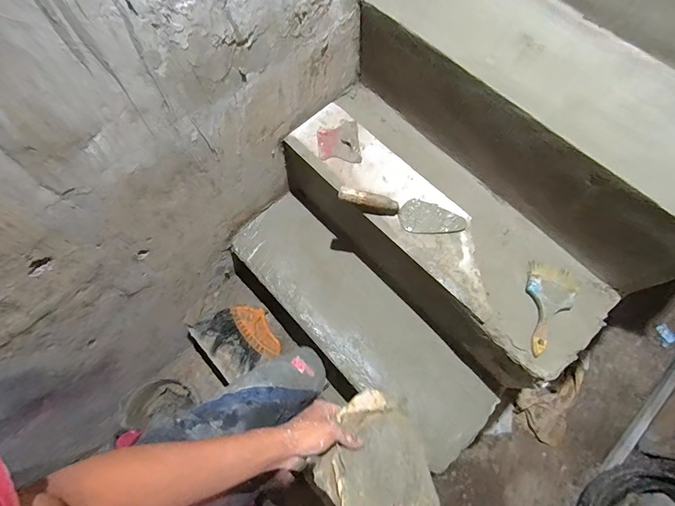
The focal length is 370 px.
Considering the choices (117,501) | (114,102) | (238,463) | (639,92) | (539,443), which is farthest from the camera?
(539,443)

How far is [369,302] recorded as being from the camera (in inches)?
43.66

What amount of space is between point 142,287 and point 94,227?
0.321m

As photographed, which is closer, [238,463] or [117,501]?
[117,501]

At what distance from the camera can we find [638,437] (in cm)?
161.3

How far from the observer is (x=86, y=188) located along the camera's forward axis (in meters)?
0.670

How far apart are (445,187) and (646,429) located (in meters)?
1.603

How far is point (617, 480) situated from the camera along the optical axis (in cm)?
148.9

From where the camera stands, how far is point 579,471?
1.558 metres

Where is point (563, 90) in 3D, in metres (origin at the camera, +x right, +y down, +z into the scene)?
(0.455, -0.327, 0.745)

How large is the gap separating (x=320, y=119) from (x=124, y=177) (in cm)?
50.8

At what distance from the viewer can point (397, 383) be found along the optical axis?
3.286 feet

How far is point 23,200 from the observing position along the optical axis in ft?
1.981

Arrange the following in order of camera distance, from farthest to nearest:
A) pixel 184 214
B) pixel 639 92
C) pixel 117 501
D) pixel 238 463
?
pixel 184 214
pixel 639 92
pixel 238 463
pixel 117 501

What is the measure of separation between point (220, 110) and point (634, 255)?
856mm

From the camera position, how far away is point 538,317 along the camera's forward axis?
794 millimetres

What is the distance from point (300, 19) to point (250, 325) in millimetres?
900

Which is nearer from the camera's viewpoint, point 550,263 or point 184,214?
point 550,263

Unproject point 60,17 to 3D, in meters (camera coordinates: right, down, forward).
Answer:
(-0.358, -0.304, 0.479)

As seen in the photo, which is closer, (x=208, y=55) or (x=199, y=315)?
(x=208, y=55)

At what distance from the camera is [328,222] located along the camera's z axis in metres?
1.130

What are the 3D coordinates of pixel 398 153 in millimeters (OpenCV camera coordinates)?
(162, -264, 985)

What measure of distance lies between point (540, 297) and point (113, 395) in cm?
137.5
